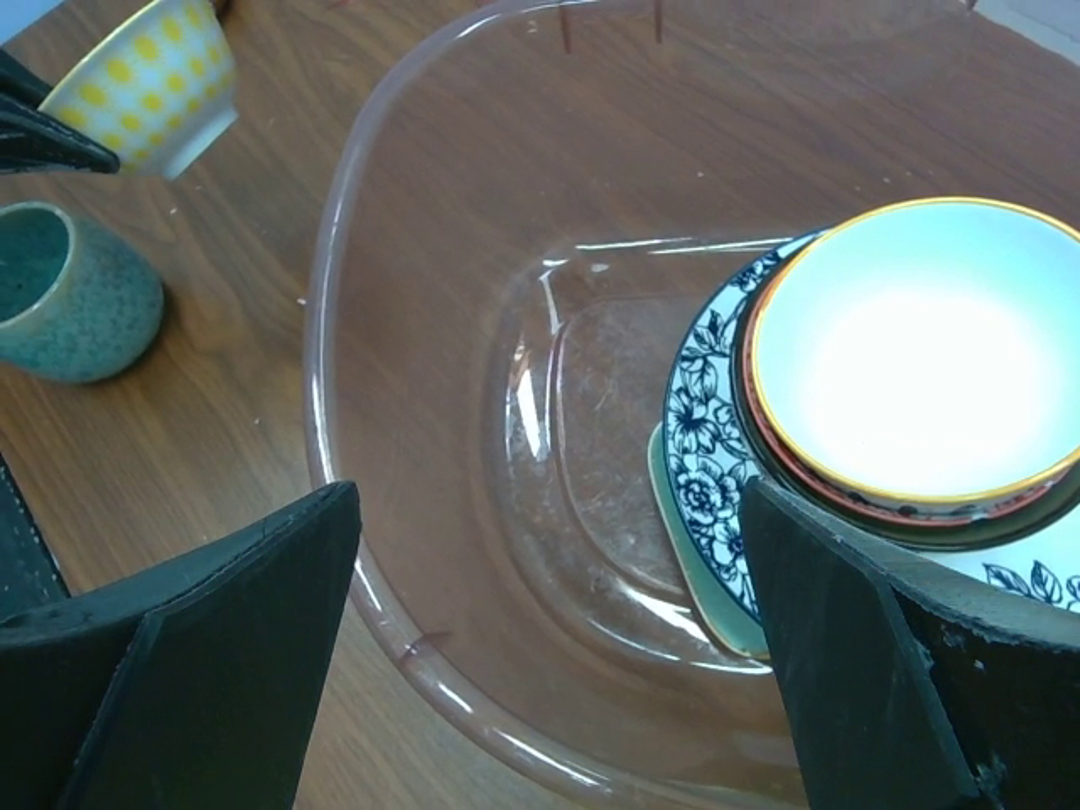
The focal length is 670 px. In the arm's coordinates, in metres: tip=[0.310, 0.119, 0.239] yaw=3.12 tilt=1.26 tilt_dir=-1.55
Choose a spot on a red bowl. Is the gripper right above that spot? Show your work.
Red bowl: pixel (912, 355)
Spot straight below the gripper: (616, 601)
Error right in the image ≈ 0.120 m
Error up in the image ≈ 0.071 m
Image right, in the arm's axes = (cos(yaw), sin(yaw)) = (cos(3.12), sin(3.12)) = (-1.000, 0.022)
Image up, in the arm's axes = (-sin(yaw), cos(yaw)) = (-0.022, -1.000)
Move = error right × image right + error up × image up = 0.120 × (-1.000, 0.022) + 0.071 × (-0.022, -1.000) = (-0.122, -0.068) m
New position = tip + move = (0.310, 0.119) + (-0.122, -0.068) = (0.188, 0.051) m
Length of the move = √((-0.122)² + (-0.068)²) = 0.140 m
Lined up (within 0.02 m)? 0.140 ≥ 0.02, so no
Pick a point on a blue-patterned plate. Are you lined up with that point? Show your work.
Blue-patterned plate: pixel (699, 405)
Spot straight below the gripper: (616, 601)
Error right in the image ≈ 0.046 m
Error up in the image ≈ 0.080 m
Image right, in the arm's axes = (cos(yaw), sin(yaw)) = (cos(3.12), sin(3.12)) = (-1.000, 0.022)
Image up, in the arm's axes = (-sin(yaw), cos(yaw)) = (-0.022, -1.000)
Move = error right × image right + error up × image up = 0.046 × (-1.000, 0.022) + 0.080 × (-0.022, -1.000) = (-0.048, -0.079) m
New position = tip + move = (0.310, 0.119) + (-0.048, -0.079) = (0.262, 0.040) m
Length of the move = √((-0.048)² + (-0.079)²) = 0.092 m
Lined up (within 0.02 m)? 0.092 ≥ 0.02, so no
